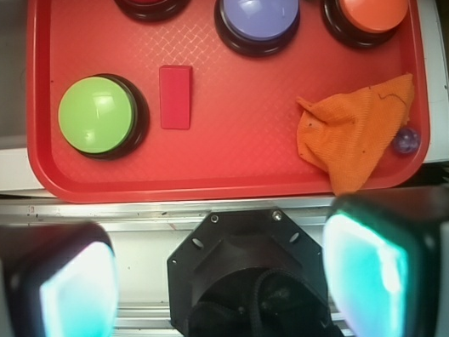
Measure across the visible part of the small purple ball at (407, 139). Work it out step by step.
True size ≈ 2.9 cm
Opposite edges: (401, 154), (413, 129)
Size in the image = √((413 − 401)² + (154 − 129)²) = 28 px
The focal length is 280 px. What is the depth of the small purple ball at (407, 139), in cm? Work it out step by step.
Distance from the camera = focal length × true size / size in the image = 280 × 2.9 / 28 = 29.0 cm
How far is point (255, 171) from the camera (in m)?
0.293
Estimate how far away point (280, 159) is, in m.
0.294
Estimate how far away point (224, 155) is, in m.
0.293
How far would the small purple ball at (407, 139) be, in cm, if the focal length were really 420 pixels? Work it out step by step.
Distance from the camera = focal length × true size / size in the image = 420 × 2.9 / 28 = 43.5 cm
